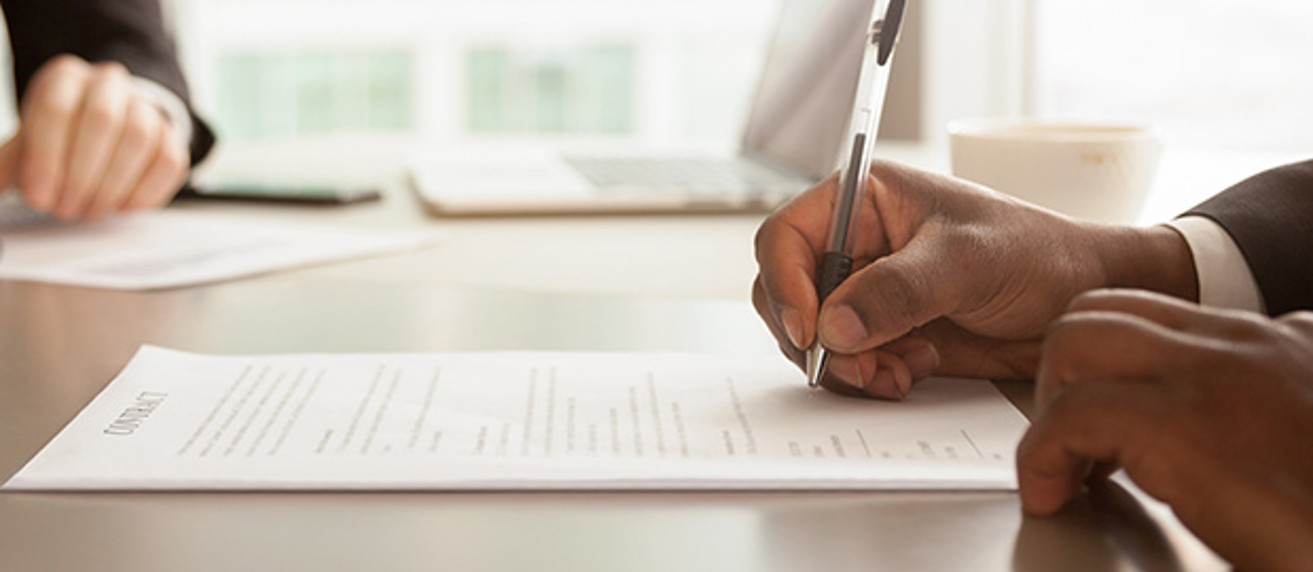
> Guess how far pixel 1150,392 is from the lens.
60.0 cm.
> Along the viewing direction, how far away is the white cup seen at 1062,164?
100.4 cm.
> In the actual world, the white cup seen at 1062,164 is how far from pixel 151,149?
53.7 cm.
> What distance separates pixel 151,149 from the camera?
121.1 cm.
